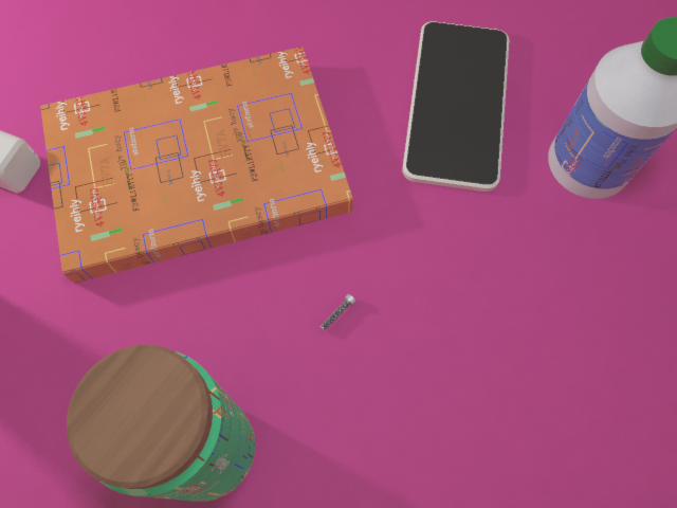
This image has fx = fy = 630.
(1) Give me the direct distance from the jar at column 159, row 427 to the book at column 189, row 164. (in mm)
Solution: ~237 mm
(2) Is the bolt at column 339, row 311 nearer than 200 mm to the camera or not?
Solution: no
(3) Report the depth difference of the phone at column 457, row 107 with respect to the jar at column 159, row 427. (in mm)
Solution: ~228 mm
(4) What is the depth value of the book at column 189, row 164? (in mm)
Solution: ~447 mm
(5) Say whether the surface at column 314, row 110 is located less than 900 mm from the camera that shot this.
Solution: yes
